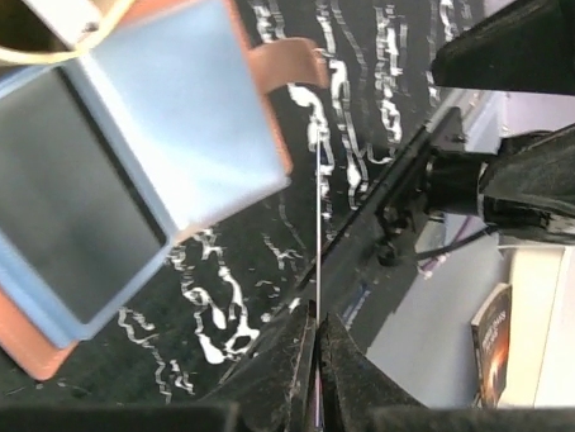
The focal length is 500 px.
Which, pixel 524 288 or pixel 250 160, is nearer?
pixel 250 160

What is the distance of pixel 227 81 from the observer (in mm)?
215

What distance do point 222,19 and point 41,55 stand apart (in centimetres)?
7.4

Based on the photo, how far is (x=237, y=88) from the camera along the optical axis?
0.714 feet

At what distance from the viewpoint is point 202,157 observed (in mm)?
229

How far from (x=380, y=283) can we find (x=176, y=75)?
29.4 centimetres

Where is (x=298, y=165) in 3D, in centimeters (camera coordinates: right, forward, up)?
(0.7, 33.0, 3.3)

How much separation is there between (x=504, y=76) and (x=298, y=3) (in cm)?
15.9

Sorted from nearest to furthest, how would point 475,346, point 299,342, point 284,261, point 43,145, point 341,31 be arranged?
point 299,342 < point 43,145 < point 284,261 < point 341,31 < point 475,346

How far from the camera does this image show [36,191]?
0.18 meters

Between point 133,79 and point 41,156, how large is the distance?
0.05m

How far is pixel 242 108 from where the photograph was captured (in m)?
0.22

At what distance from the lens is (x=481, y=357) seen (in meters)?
0.72

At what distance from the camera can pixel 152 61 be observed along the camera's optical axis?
20.3cm

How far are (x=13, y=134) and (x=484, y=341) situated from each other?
72.1cm

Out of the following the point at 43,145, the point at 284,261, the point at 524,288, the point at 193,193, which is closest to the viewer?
the point at 43,145

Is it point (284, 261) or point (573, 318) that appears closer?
point (284, 261)

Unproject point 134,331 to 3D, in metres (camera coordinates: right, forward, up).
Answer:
(-0.073, 0.239, -0.055)

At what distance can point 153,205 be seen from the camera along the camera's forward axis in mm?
226

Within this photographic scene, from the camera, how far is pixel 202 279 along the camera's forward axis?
0.27 m

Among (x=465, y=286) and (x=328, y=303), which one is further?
(x=465, y=286)

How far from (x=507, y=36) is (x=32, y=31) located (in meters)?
0.16

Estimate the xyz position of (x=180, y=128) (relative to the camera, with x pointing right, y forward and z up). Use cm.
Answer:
(-4.5, 22.0, 3.7)
